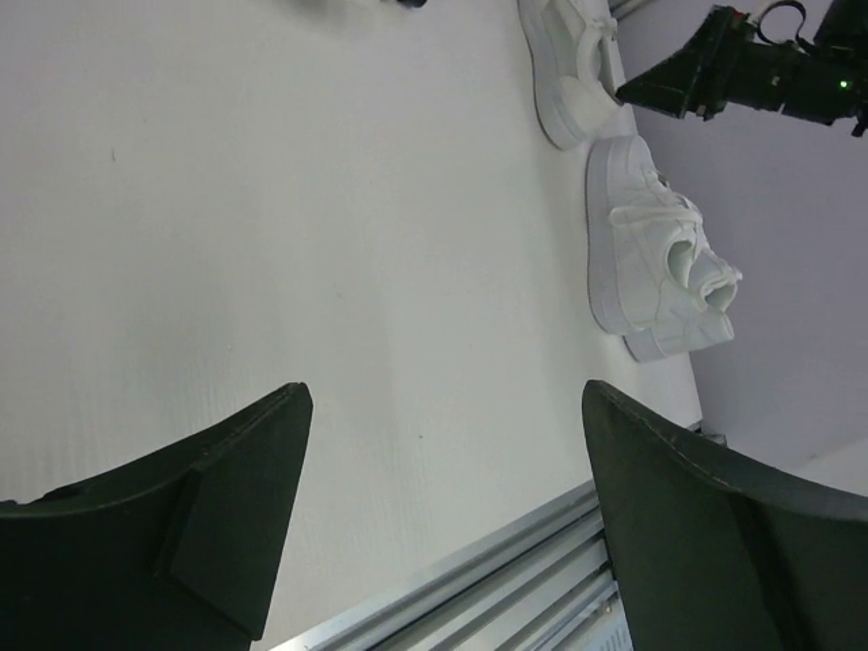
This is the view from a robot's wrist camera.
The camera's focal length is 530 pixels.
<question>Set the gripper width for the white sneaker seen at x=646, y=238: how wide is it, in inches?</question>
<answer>5 in</answer>
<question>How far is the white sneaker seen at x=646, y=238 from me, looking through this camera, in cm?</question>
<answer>58 cm</answer>
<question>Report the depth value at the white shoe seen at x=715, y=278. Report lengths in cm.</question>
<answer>63 cm</answer>
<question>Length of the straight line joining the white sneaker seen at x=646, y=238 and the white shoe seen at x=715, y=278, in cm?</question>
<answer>12 cm</answer>
